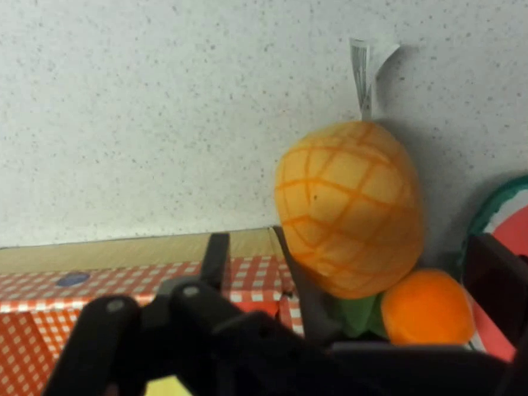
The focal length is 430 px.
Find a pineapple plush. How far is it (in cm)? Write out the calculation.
Position in the image: (345, 189)
Edge pixels: (306, 271), (424, 223)
Apparent size = √((424 − 306)² + (271 − 223)²) = 127 px
True size ≈ 6.5 cm
Distance from the camera = focal length × true size / apparent size = 430 × 6.5 / 127 = 22.0 cm
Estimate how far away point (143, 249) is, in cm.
29.5
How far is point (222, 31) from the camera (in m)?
0.25
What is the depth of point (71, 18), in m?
0.26
